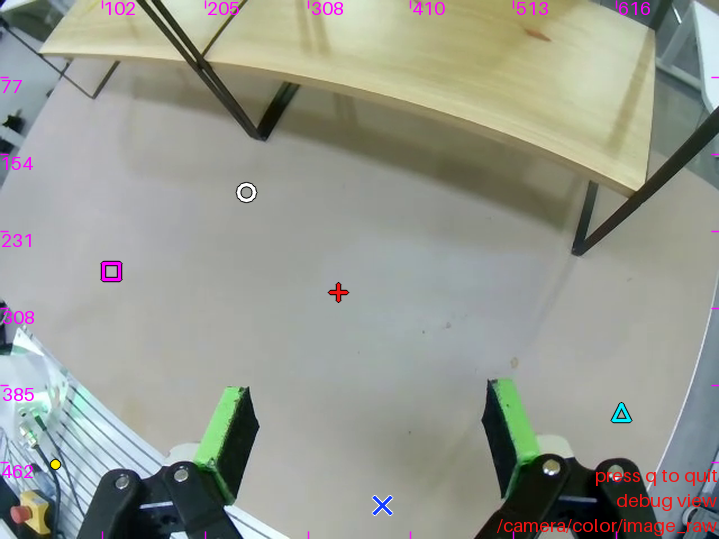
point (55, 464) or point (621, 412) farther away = point (55, 464)
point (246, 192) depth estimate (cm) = 47.3
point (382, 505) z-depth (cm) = 37.9
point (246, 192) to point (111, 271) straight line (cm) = 22.9
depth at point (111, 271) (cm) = 49.3
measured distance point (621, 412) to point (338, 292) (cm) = 33.5
